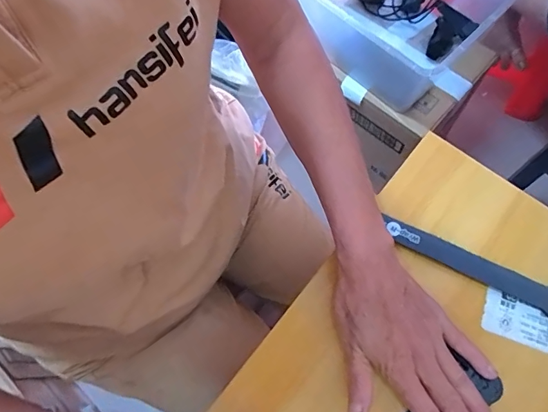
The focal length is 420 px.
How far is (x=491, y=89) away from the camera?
3.202ft

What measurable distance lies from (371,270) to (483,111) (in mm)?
908

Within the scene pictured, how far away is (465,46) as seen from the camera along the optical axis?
23.75 inches

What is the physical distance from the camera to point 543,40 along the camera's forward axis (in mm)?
795

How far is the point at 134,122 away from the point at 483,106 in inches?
40.43

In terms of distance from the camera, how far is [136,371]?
1.413 ft

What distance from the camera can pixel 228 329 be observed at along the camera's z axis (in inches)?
17.96

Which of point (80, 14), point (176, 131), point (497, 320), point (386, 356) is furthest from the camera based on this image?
point (497, 320)

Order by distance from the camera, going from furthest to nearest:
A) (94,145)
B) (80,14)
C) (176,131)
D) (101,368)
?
1. (101,368)
2. (176,131)
3. (94,145)
4. (80,14)

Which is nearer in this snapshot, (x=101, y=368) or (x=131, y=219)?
(x=131, y=219)

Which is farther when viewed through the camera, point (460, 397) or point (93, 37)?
point (460, 397)

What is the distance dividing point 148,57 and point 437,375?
11.67 inches

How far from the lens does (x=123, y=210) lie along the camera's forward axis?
26.5cm

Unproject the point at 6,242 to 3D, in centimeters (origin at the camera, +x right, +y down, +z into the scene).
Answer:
(-13.3, 1.7, 22.0)

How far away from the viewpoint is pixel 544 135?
0.941 m

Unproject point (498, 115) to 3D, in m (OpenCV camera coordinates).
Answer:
(0.569, -0.230, 1.004)

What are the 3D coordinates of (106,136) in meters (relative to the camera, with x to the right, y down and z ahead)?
(-0.088, -0.038, 0.226)

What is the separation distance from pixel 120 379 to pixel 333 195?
28.6 cm

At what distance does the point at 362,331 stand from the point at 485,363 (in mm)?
106

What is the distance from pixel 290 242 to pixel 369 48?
1.206ft

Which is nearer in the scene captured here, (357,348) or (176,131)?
(176,131)

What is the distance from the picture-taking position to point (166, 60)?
0.766ft

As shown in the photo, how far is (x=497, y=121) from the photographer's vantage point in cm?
101.6
